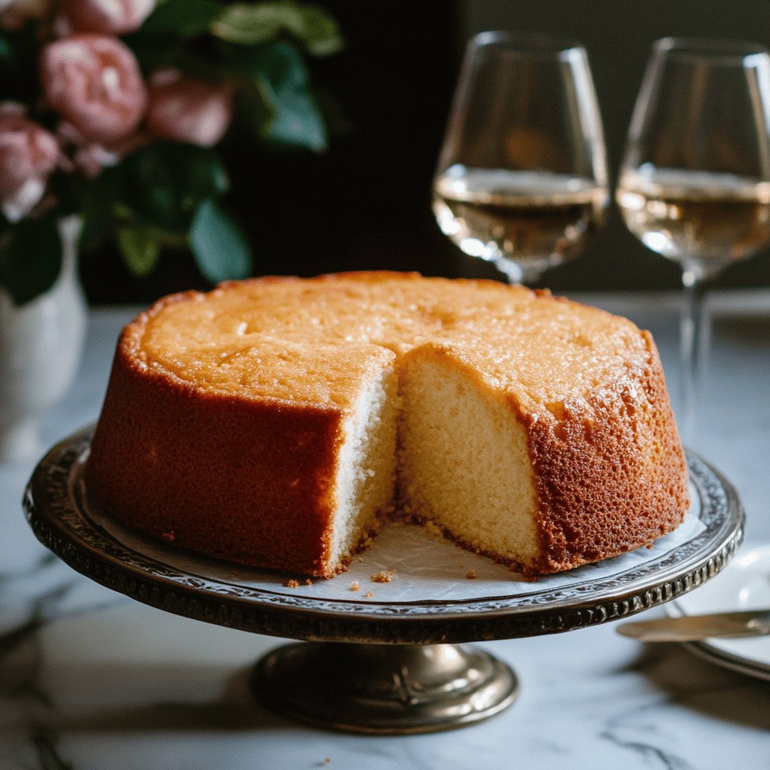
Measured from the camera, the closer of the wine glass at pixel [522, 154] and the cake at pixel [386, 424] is the cake.
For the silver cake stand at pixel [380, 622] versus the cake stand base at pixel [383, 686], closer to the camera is the silver cake stand.
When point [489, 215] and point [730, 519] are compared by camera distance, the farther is point [489, 215].
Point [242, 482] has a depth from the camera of 69.1 cm.
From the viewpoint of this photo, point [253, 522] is 68.7 cm away.
